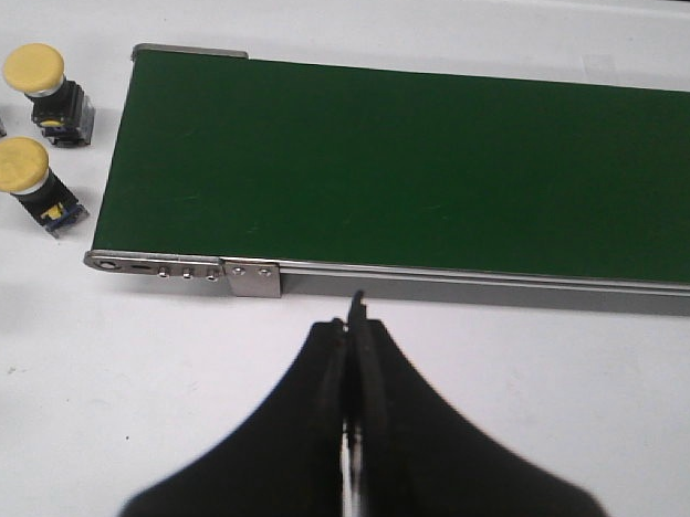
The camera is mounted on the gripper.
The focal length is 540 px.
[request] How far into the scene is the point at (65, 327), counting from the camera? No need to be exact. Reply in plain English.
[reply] The range from the camera to the point at (65, 327) is 373 millimetres.
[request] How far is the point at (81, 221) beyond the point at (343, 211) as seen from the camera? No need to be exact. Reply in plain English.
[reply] The difference in camera distance, the point at (81, 221) minus the point at (343, 211), is 57 millimetres.
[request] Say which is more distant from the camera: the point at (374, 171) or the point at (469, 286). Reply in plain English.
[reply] Between the point at (374, 171) and the point at (469, 286), the object deeper in the scene is the point at (469, 286).
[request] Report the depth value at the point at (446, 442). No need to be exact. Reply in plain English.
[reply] From where the picture was taken, the point at (446, 442) is about 65 millimetres away.
